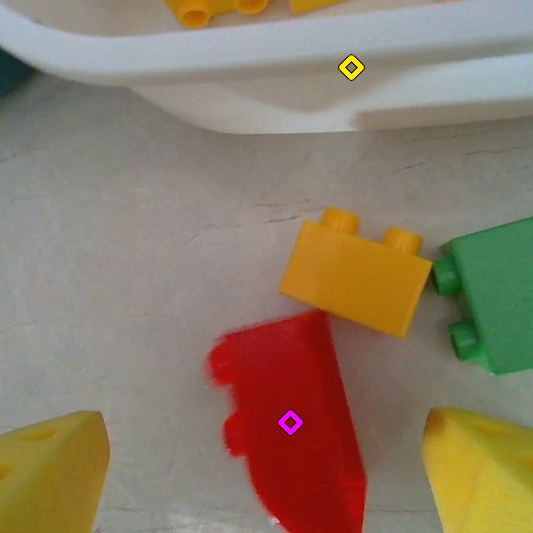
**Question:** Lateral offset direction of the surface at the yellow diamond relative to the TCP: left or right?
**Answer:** Right

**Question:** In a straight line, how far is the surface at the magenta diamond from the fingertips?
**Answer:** 7 mm

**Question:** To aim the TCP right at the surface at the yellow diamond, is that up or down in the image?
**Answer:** Up

